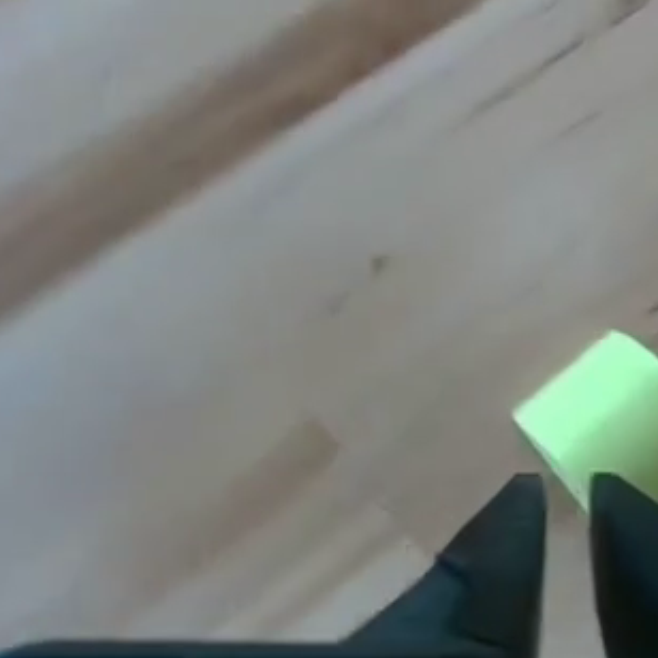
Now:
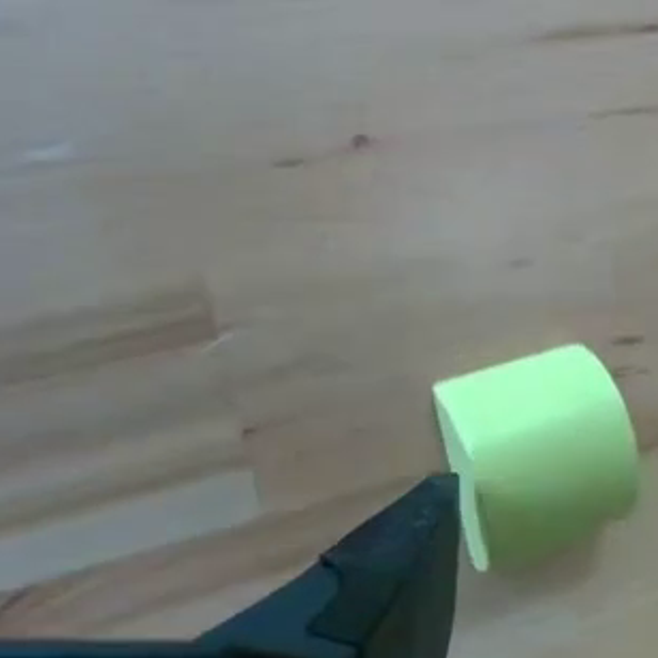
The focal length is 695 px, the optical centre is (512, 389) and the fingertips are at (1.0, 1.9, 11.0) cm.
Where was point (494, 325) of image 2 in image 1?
[537, 345]
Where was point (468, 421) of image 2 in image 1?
[550, 436]
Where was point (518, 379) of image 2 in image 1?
[575, 385]
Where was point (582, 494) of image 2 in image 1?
out of view
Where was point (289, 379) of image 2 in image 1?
[401, 459]
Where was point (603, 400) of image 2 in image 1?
[650, 374]
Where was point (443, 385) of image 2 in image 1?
[520, 412]
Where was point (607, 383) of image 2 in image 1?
[648, 357]
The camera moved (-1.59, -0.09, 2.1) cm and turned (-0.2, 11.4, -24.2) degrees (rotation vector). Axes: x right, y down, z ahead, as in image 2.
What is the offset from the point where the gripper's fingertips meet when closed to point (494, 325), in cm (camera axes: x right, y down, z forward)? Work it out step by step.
In image 1: (537, 345)
Lens distortion: small
Corrected for the turn = (537, 345) rotated by (0.2, -11.4, 24.2) degrees = (419, 327)
Disparity in x = 419 - 494 = -75 px
Pixels from centre = 419 - 512 = -93 px
Depth = (focal length * move right - pixels from centre * move ahead) / disparity = (695 * (-1.59) - (-93) * 2.1) / (-75) = (-1105.05 - (-195.3)) / (-75) = -909.75 / (-75) = 12.1 cm
Right of the camera = (x - centre x) * depth / focal length = (494 - 512) * 12.1 / 695 = -0.3 cm
Down from the camera = (y - centre y) * depth / focal length = (325 - 389) * 12.1 / 695 = -1.1 cm
Offset = (right, down, depth) - fingertips = (-0.3, -1.1, 12.1) - (1.0, 1.9, 11.0) = (-1.3, -3.0, 1.1) cm
If I closed now, would that point be between the fingertips? no
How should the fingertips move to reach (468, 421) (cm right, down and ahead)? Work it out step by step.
In image 1: (550, 436)
Lens distortion: small
Corrected for the turn = (550, 436) rotated by (0.2, -11.4, 24.2) degrees = (393, 417)
Disparity in x = 393 - 468 = -75 px
Pixels from centre = 393 - 512 = -119 px
Depth = (focal length * move right - pixels from centre * move ahead) / disparity = (695 * (-1.59) - (-119) * 2.1) / (-75) = (-1105.05 - (-249.9)) / (-75) = -855.15 / (-75) = 11.4 cm
Right of the camera = (x - centre x) * depth / focal length = (468 - 512) * 11.4 / 695 = -0.7 cm
Down from the camera = (y - centre y) * depth / focal length = (421 - 389) * 11.4 / 695 = 0.5 cm
Offset = (right, down, depth) - fingertips = (-0.7, 0.5, 11.4) - (1.0, 1.9, 11.0) = (-1.7, -1.4, 0.4) cm
If I closed now, would that point be between the fingertips? maybe
